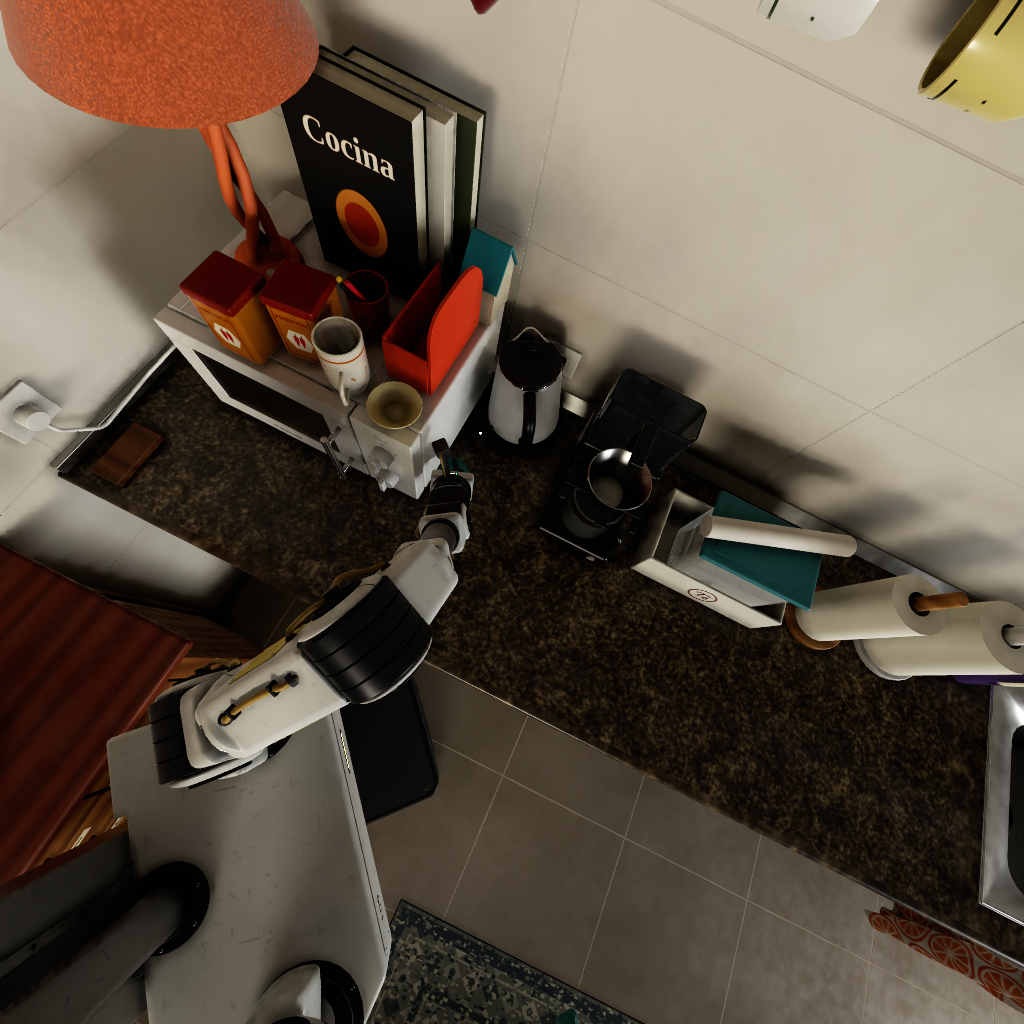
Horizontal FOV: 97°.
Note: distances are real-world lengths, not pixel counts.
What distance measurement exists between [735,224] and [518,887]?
1902mm

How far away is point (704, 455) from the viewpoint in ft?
3.42

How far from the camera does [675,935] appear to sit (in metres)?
1.54

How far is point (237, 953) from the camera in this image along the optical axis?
1.741 feet

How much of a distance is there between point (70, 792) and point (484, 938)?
1343 mm

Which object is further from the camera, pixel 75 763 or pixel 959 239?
pixel 75 763

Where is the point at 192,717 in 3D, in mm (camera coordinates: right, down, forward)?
(-313, 202, 441)

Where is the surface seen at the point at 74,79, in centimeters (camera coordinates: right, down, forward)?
(-40.7, -40.2, 41.8)

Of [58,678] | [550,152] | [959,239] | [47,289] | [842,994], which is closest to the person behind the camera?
[959,239]

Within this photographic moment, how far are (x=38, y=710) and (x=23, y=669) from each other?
7.5 centimetres

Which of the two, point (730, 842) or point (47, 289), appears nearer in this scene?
point (47, 289)

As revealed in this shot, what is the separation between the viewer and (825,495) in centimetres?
98.0

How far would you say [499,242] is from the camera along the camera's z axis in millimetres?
683

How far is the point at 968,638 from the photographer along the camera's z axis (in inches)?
31.26

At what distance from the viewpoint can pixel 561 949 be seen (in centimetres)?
147.6

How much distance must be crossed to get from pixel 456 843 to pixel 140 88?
1.89 meters

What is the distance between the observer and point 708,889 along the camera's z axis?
5.234ft

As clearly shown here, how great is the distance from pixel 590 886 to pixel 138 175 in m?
2.20

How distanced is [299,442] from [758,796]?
115.5cm

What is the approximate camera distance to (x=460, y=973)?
141.4 centimetres

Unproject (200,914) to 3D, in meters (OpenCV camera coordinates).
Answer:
(-0.368, 0.476, 0.531)

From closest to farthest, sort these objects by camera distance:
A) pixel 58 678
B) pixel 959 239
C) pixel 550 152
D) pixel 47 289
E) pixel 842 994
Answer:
pixel 959 239, pixel 550 152, pixel 47 289, pixel 58 678, pixel 842 994

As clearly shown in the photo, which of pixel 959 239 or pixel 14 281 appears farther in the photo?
pixel 14 281
